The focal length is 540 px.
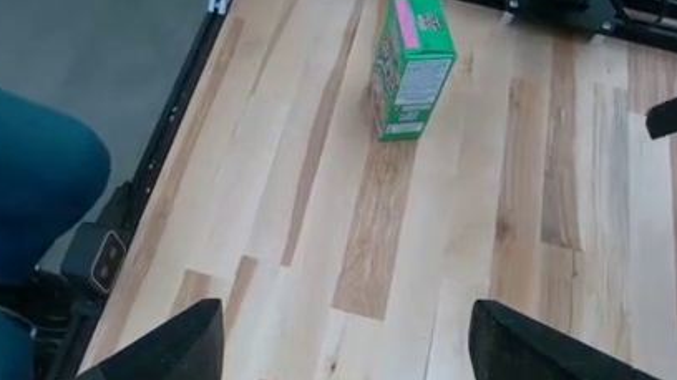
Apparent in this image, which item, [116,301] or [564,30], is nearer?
[116,301]

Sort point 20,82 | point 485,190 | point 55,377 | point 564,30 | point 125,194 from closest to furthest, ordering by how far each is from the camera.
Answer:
point 55,377 < point 125,194 < point 485,190 < point 564,30 < point 20,82

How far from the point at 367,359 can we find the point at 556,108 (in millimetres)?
351

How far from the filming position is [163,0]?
1.721m

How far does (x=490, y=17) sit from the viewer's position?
2.171 feet

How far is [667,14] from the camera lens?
690mm

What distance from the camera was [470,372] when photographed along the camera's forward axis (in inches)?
17.83

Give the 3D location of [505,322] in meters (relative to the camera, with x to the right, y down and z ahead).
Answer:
(0.029, 0.023, 0.094)

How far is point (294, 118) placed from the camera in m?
0.555

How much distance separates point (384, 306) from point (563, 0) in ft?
1.385

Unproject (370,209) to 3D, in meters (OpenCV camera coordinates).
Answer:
(0.030, 0.020, 0.517)

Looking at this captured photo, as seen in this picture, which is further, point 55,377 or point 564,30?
point 564,30

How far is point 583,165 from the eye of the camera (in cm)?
57.7

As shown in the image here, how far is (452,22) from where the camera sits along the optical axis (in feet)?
2.131

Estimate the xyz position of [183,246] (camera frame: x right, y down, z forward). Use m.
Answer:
(-0.139, 0.051, 0.471)

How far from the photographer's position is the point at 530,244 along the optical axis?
0.523 metres

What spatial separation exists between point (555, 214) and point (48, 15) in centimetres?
164.9

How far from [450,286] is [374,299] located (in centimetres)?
7.2

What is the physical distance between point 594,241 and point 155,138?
1.437 ft

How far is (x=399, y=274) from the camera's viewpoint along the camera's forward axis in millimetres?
488

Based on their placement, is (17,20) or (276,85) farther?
(17,20)

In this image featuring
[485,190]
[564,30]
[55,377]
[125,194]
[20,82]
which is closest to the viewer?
[55,377]

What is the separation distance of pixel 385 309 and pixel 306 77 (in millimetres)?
262
